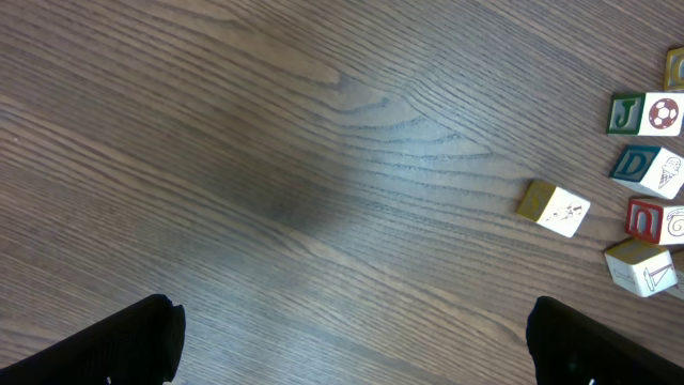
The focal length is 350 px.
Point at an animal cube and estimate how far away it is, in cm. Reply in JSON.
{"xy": [552, 206], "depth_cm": 25.0}
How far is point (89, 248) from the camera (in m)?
0.267
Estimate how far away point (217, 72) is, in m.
0.249
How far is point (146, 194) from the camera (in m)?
0.262
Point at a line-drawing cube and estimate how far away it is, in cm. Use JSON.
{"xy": [649, 165], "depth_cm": 25.1}
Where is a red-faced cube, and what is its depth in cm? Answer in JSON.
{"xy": [654, 226], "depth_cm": 26.4}
